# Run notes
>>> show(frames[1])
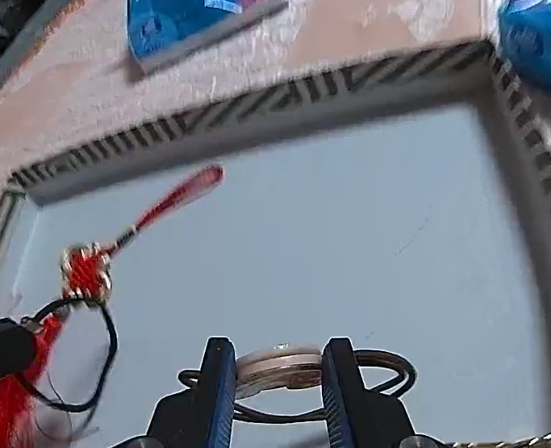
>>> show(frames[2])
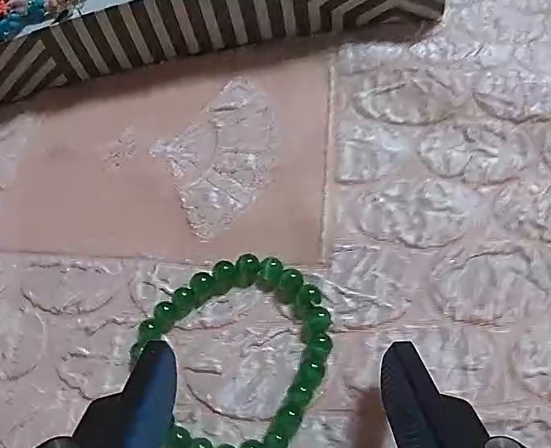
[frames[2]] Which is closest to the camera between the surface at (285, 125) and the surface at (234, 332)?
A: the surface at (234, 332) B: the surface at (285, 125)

A

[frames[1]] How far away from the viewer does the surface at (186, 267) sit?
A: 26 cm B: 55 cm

A

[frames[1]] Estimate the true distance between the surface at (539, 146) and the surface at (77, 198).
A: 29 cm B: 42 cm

A

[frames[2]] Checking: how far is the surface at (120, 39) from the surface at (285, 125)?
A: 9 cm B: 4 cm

A

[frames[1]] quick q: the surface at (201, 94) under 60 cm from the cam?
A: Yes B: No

A

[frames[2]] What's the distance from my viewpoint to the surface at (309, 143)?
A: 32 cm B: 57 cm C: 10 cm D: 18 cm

D

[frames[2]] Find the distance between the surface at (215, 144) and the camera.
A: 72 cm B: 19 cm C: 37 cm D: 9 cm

B

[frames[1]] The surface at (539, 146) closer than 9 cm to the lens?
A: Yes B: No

B

